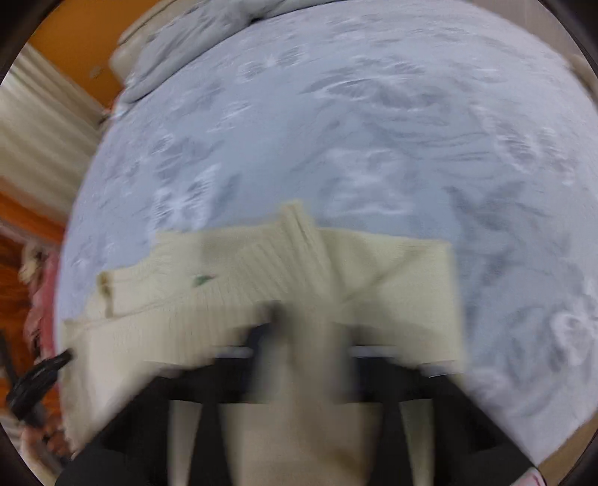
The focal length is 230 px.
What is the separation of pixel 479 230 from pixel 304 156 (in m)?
0.150

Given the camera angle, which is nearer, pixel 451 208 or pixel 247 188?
pixel 451 208

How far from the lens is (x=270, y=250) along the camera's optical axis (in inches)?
5.86

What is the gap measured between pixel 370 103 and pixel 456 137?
8.9cm

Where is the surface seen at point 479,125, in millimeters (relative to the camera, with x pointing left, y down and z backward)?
(-165, -116, -140)

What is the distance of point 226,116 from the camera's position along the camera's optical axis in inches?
10.42

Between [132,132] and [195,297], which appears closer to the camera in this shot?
[195,297]

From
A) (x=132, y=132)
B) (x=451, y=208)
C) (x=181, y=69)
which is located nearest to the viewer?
(x=451, y=208)

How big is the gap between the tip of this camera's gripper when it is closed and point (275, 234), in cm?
5.6

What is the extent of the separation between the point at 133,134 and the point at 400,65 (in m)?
0.614

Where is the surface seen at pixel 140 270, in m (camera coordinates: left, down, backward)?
(0.172, 0.019, -0.209)

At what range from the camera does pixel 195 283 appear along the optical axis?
0.167 meters

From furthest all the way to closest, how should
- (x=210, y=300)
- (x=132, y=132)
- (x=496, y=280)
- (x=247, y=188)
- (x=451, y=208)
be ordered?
(x=132, y=132) > (x=247, y=188) > (x=210, y=300) > (x=451, y=208) > (x=496, y=280)

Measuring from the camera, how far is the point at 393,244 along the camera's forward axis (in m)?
0.132

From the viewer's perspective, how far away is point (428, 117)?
0.526ft

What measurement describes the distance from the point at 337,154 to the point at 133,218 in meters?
0.282

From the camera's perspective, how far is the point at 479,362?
0.312ft

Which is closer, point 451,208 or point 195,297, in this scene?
point 451,208

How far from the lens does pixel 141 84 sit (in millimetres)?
576

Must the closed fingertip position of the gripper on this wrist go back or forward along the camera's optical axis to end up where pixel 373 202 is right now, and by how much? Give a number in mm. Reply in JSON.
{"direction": "forward", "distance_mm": 24}

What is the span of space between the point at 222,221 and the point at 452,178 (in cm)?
19.2

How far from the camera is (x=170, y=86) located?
0.502 meters

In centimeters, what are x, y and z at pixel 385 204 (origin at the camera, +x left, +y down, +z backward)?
(-5.9, -3.2, -14.9)

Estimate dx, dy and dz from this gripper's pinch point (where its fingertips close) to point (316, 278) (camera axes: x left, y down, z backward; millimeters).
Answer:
(-9, -22, -3)

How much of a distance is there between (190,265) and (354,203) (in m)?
0.136

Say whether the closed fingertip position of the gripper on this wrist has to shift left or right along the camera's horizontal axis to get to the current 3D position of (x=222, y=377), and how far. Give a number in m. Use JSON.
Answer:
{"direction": "left", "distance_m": 0.027}

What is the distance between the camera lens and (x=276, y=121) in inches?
8.69
